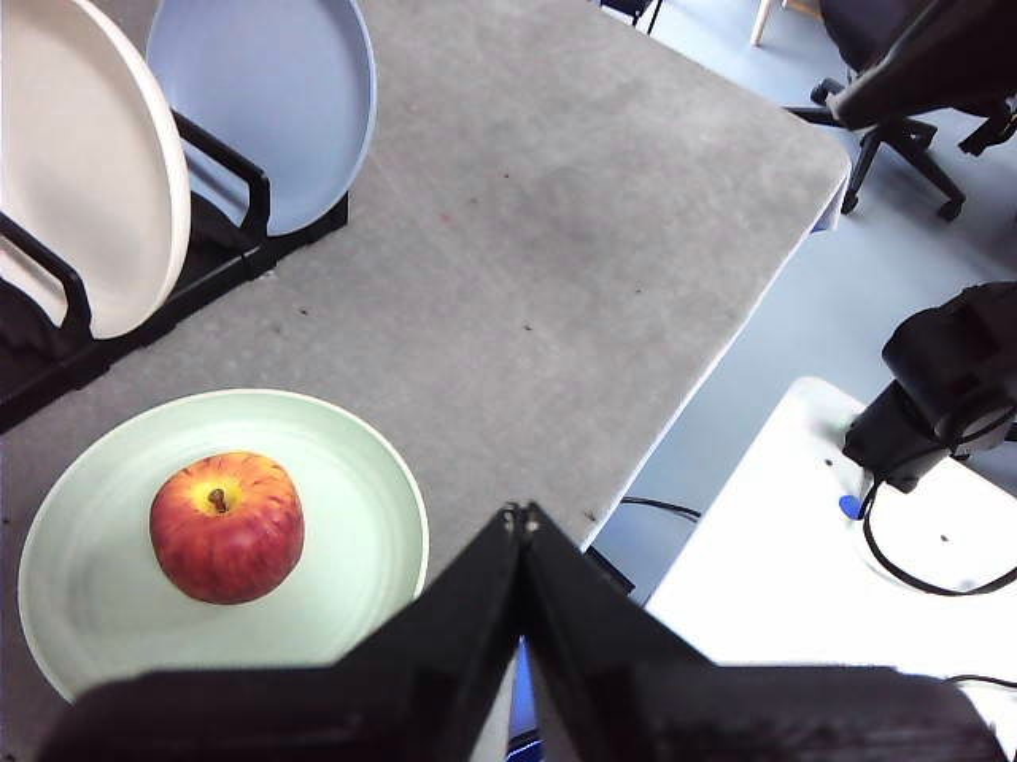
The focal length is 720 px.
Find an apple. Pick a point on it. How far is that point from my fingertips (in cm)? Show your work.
Where the fingertips would meet: at (519, 527), depth ≈ 13.3 cm
Apple: at (228, 516), depth ≈ 34.5 cm
Ahead = object depth − fingertip depth = 34.5 − 13.3 = 21.2 cm
Right of the fingertips ≈ -13.9 cm
Down from the fingertips ≈ 3.8 cm
Straight-line distance = √(ahead² + right² + down²) = √(21.2² + (-13.9)² + 3.8²) = 25.6 cm
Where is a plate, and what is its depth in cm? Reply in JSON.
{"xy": [104, 618], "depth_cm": 36.3}
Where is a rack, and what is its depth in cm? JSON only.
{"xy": [48, 361], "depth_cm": 42.7}
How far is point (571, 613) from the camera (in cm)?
8.9
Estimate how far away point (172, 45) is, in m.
0.513
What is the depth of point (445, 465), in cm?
46.2
